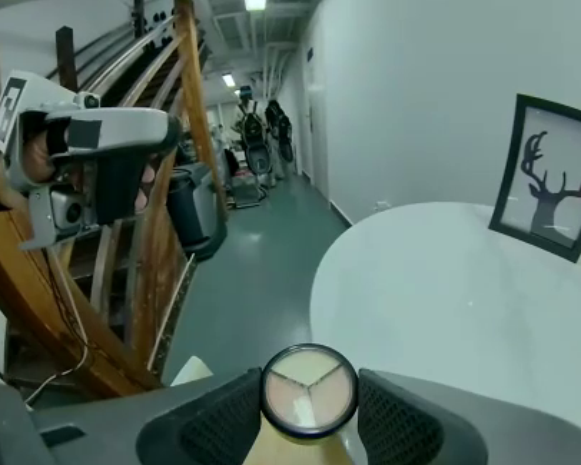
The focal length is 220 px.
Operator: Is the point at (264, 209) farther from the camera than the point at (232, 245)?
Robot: Yes
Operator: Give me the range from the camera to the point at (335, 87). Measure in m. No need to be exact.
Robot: I'd say 1.7 metres.
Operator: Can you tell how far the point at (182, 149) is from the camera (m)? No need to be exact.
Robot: The camera is 2.2 metres from the point at (182, 149).
